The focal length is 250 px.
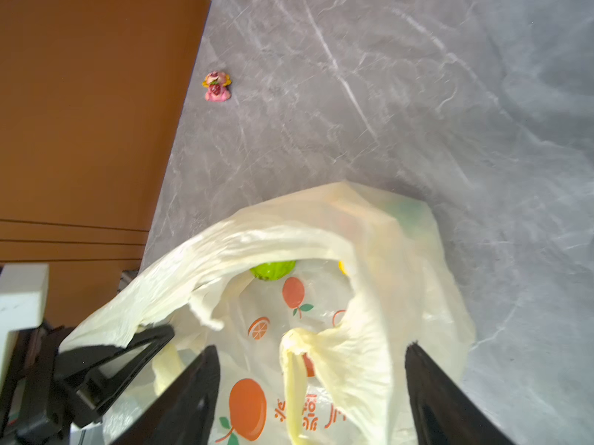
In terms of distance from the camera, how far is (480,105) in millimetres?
290

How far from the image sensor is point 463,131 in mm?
297

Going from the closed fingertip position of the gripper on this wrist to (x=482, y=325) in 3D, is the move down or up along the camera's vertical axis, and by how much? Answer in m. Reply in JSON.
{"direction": "down", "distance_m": 0.060}

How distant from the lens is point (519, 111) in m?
0.27

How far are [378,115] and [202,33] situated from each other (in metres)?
0.53

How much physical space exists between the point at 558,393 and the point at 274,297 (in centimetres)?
35.1

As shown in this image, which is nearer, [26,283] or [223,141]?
[26,283]

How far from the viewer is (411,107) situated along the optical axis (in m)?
0.33

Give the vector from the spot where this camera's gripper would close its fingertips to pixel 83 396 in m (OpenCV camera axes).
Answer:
(-0.173, 0.081, 0.117)

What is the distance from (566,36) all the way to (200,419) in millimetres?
447

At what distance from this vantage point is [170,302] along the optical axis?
0.662ft

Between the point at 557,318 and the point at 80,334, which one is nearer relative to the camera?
the point at 80,334

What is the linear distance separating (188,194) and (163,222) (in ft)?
0.33

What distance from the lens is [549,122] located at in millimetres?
254

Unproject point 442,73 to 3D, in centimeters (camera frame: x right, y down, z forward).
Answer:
(19.4, -18.6, 31.6)

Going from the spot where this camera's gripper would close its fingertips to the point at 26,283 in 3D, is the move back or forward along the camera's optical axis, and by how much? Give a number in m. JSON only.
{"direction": "forward", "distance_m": 0.078}

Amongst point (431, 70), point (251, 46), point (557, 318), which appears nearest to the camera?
point (557, 318)

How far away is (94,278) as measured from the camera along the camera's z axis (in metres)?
0.64

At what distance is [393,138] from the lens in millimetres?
342

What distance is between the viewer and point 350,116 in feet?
1.25

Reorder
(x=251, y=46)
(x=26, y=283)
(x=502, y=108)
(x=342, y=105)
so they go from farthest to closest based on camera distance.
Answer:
1. (x=251, y=46)
2. (x=342, y=105)
3. (x=502, y=108)
4. (x=26, y=283)

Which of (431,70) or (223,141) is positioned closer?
(431,70)

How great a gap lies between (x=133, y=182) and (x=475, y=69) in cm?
70.3

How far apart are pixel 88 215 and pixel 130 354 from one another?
1.565ft

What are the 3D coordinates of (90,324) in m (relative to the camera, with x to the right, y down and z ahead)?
(-0.163, 0.076, 0.211)

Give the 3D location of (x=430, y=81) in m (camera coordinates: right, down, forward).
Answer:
(0.181, -0.179, 0.323)

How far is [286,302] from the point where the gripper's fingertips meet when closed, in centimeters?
32.1
